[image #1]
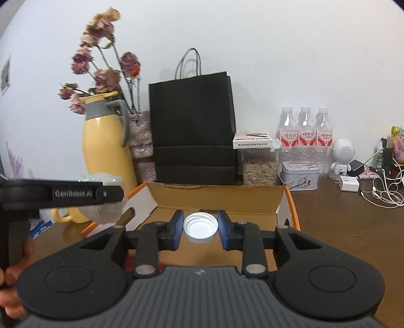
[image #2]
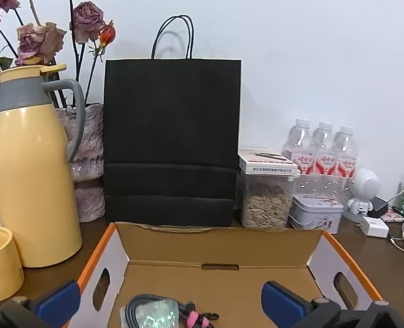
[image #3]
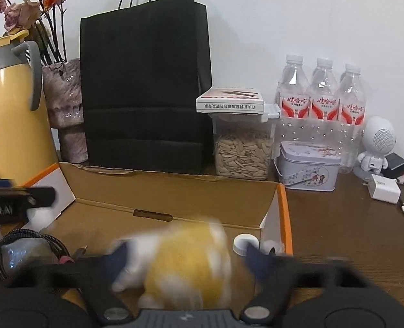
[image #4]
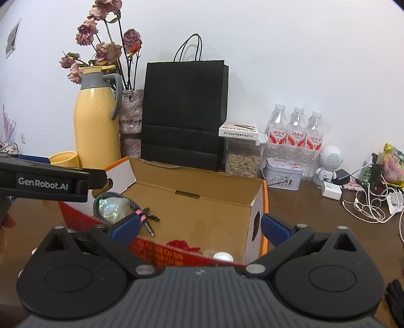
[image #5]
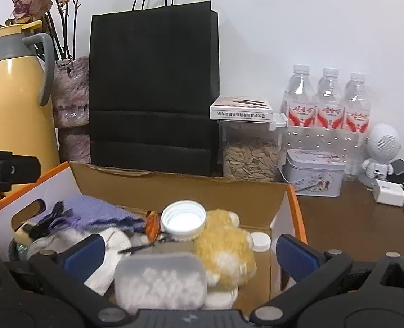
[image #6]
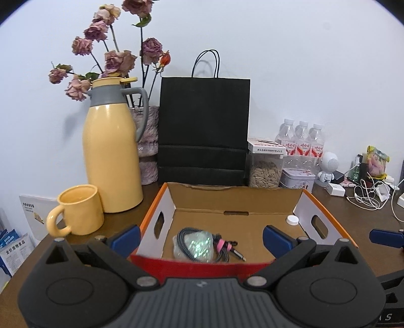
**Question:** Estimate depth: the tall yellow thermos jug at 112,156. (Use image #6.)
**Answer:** 37.3 centimetres

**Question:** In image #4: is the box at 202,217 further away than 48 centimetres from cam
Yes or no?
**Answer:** no

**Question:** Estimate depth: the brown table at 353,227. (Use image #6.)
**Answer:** 36.2 centimetres

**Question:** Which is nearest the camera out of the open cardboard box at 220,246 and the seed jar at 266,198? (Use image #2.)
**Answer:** the open cardboard box

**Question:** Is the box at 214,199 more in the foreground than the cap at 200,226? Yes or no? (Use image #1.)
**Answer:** no

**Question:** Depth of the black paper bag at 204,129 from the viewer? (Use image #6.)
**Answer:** 51.0 centimetres

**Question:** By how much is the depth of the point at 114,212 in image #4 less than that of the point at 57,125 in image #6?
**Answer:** 31.8 centimetres

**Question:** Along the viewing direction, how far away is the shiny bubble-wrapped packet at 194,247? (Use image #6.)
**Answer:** 25.5 centimetres

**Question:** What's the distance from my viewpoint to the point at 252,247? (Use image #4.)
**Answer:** 24.6 centimetres

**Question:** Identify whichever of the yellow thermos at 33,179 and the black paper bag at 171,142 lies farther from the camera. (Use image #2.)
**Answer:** the black paper bag

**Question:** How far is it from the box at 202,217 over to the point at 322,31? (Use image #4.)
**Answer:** 68.3 centimetres

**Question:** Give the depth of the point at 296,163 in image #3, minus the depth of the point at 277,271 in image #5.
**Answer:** 12.4 centimetres

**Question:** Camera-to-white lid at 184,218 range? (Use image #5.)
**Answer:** 24.1 centimetres

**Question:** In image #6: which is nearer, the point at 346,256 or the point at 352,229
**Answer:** the point at 346,256

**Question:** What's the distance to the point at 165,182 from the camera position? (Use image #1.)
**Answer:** 61.1 centimetres

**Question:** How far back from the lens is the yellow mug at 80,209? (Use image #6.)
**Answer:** 30.7 centimetres

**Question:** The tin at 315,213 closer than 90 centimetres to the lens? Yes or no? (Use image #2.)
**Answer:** yes

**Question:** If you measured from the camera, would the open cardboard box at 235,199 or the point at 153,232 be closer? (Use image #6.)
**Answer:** the point at 153,232

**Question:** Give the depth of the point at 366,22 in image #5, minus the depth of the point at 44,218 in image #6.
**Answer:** -32.3 centimetres

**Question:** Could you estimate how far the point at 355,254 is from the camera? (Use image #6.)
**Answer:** 6.5 centimetres

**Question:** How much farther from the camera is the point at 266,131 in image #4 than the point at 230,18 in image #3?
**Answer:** 14.2 centimetres

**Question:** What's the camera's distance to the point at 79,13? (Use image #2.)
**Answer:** 37.4 centimetres

